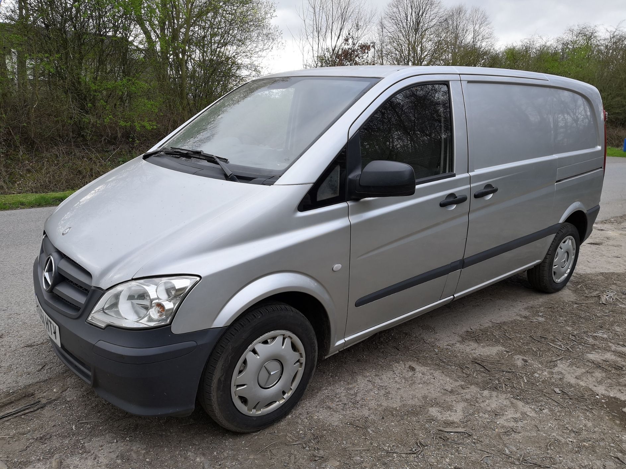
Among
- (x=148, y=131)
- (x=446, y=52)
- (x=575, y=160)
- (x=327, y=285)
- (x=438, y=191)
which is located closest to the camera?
(x=327, y=285)

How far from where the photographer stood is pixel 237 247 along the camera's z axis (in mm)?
2299

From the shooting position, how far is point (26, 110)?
11.4 meters

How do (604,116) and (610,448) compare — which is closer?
(610,448)

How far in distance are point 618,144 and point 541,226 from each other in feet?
91.7

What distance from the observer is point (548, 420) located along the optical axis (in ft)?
8.97

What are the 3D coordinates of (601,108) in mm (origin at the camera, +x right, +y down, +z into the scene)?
(2675, -1171, 4671)

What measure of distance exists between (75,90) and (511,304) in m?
11.1

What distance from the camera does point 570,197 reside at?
14.3 ft

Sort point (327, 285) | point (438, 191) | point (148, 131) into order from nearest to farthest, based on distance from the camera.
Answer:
point (327, 285) → point (438, 191) → point (148, 131)

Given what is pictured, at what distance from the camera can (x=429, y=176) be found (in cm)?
314

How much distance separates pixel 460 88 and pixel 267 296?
202 cm

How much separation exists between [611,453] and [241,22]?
14030 millimetres

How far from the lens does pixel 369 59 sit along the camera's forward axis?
1764cm

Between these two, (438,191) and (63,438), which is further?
(438,191)

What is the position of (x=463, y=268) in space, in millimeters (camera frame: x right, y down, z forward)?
(1040, 235, 3496)

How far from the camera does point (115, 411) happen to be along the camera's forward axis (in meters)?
2.68

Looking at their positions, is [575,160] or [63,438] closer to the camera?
[63,438]

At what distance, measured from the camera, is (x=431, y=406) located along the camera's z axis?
9.30 ft

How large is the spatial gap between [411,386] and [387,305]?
50 cm

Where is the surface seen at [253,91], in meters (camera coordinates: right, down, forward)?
(-0.42, -1.02, 3.59)

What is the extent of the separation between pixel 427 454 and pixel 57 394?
2.00 m

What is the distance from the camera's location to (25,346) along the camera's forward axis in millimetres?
3272
